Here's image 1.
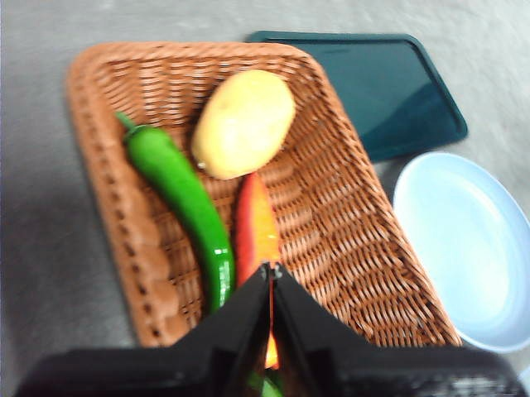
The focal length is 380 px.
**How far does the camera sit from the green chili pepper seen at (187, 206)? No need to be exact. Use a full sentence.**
In camera coordinates, the green chili pepper seen at (187, 206) has a depth of 245 mm.

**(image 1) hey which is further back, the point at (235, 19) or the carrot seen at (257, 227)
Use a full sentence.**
Seen from the camera, of the point at (235, 19) and the carrot seen at (257, 227) the further one is the point at (235, 19).

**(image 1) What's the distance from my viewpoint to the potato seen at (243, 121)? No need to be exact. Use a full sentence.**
The distance between the lens and the potato seen at (243, 121) is 253 mm.

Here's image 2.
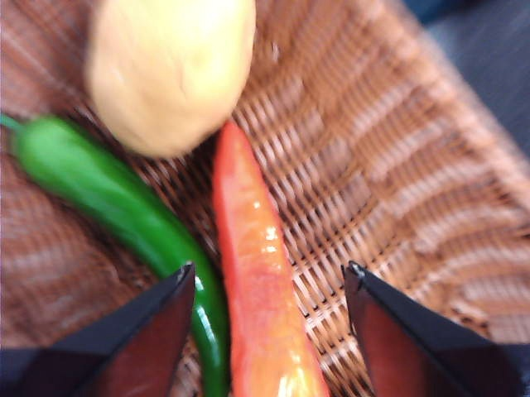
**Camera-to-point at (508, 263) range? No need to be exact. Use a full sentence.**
The point at (508, 263) sits 162 mm from the camera.

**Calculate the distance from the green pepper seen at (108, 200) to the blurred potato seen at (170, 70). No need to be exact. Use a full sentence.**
Between the green pepper seen at (108, 200) and the blurred potato seen at (170, 70), the distance is 61 mm.

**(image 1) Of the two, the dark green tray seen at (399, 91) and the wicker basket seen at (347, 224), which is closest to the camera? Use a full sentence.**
Between the dark green tray seen at (399, 91) and the wicker basket seen at (347, 224), the one more in the foreground is the wicker basket.

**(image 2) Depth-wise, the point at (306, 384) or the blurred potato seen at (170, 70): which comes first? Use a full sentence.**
Of the point at (306, 384) and the blurred potato seen at (170, 70), the lower depth value goes to the point at (306, 384).

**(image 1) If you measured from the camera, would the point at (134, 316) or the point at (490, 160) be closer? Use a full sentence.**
In the comparison between the point at (134, 316) and the point at (490, 160), the closer to the camera is the point at (134, 316).

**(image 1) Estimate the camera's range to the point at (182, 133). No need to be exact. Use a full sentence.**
The point at (182, 133) lies at roughly 301 mm from the camera.

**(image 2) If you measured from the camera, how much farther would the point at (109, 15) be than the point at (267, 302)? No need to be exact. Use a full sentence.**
The point at (109, 15) is farther from the camera than the point at (267, 302) by 38 mm.

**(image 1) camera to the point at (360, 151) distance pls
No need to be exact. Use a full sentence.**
The point at (360, 151) appears at a camera distance of 299 mm.

